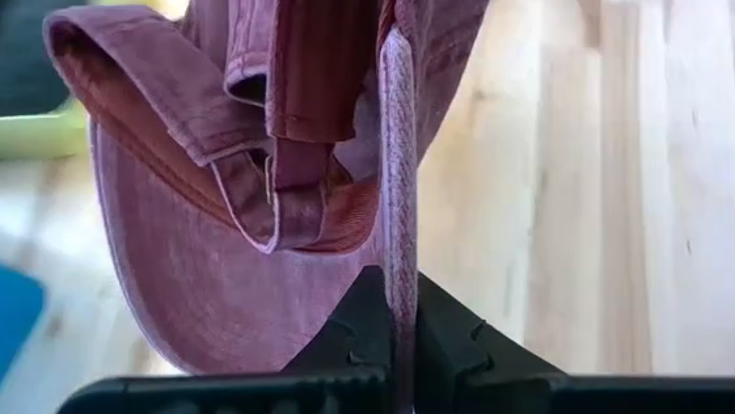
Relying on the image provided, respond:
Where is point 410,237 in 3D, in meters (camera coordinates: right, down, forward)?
(0.008, 0.006, 0.082)

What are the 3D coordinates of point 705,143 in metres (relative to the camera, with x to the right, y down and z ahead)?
(0.242, -0.045, 0.306)

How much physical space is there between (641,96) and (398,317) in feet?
1.075

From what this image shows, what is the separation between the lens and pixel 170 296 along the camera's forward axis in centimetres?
16.7

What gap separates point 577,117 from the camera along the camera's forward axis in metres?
0.316

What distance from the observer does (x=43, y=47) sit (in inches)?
11.72

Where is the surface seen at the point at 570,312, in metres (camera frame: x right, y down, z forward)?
(0.132, 0.068, 0.275)

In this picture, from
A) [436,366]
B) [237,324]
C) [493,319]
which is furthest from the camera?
[493,319]

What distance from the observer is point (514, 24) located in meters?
0.342

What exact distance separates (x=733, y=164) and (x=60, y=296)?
19.04 inches

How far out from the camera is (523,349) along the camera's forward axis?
0.067 m

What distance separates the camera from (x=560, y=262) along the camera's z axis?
0.935ft

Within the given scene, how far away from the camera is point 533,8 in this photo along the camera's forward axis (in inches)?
13.63

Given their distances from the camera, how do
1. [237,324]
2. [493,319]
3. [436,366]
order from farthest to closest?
[493,319]
[237,324]
[436,366]

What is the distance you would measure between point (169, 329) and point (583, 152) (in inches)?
11.32

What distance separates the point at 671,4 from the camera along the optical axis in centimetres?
34.3

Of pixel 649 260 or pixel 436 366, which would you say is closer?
pixel 436 366

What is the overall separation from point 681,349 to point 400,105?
0.940 ft

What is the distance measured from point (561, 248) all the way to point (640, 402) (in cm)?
27.3

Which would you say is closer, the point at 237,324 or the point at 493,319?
the point at 237,324

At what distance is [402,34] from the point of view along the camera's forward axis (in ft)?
0.272

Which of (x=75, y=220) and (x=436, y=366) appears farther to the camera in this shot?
(x=75, y=220)
